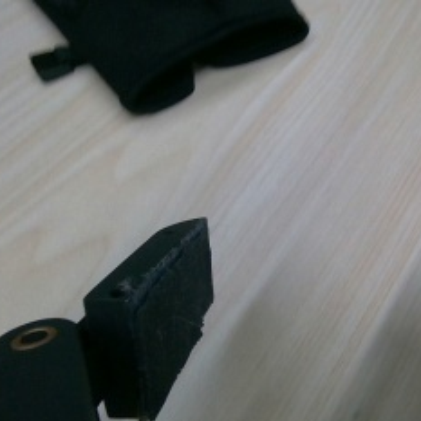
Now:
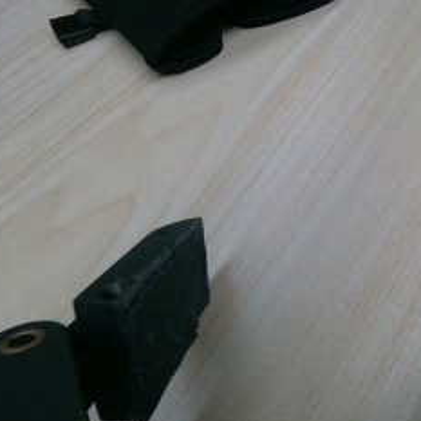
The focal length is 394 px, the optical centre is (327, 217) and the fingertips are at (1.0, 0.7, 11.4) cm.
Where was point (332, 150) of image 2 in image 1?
[299, 183]
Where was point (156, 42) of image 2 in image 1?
[134, 86]
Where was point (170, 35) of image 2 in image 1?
[148, 79]
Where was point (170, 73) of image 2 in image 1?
[144, 112]
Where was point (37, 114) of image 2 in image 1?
[17, 151]
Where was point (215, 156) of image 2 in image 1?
[184, 198]
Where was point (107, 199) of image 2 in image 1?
[83, 239]
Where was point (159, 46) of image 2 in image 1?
[137, 89]
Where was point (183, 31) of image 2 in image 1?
[157, 75]
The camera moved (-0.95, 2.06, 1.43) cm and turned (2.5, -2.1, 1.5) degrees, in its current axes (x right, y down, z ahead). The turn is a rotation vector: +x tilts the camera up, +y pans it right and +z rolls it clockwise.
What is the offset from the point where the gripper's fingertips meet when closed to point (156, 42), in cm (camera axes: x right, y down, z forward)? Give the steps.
Match in image 1: (134, 86)
Lens distortion: small
Without the rotation = (134, 86) rotated by (-2.5, 2.1, -1.5) degrees = (151, 112)
Parallax in y = 112 − 42 = 70 px
Pixels from centre = 112 − 217 = -105 px
Depth = (focal length × move down − pixels from centre × move ahead) ÷ parallax = (394 × 2.06 − (-105) × 1.43) ÷ 70 = (811.64 − (-150.15)) ÷ 70 = 961.79 ÷ 70 = 13.7 cm
Right of the camera = (x − centre x) × depth ÷ focal length = (156 − 327) × 13.7 ÷ 394 = -5.9 cm
Down from the camera = (y − centre y) × depth ÷ focal length = (42 − 217) × 13.7 ÷ 394 = -6.1 cm
Offset = (right, down, depth) − fingertips = (-5.9, -6.1, 13.7) − (1.0, 0.7, 11.4) = (-6.9, -6.8, 2.3) cm
Would closing now pinch that exact spot? no
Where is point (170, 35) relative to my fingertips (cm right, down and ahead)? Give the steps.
Match in image 1: (148, 79)
Lens distortion: small
Without the rotation = (148, 79) rotated by (-2.5, 2.1, -1.5) degrees = (164, 104)
Parallax in y = 104 − 35 = 69 px
Pixels from centre = 104 − 217 = -113 px
Depth = (focal length × move down − pixels from centre × move ahead) ÷ parallax = (394 × 2.06 − (-113) × 1.43) ÷ 69 = (811.64 − (-161.59)) ÷ 69 = 973.23 ÷ 69 = 14.1 cm
Right of the camera = (x − centre x) × depth ÷ focal length = (170 − 327) × 14.1 ÷ 394 = -5.6 cm
Down from the camera = (y − centre y) × depth ÷ focal length = (35 − 217) × 14.1 ÷ 394 = -6.5 cm
Offset = (right, down, depth) − fingertips = (-5.6, -6.5, 14.1) − (1.0, 0.7, 11.4) = (-6.6, -7.2, 2.7) cm
Would closing now pinch that exact spot? no
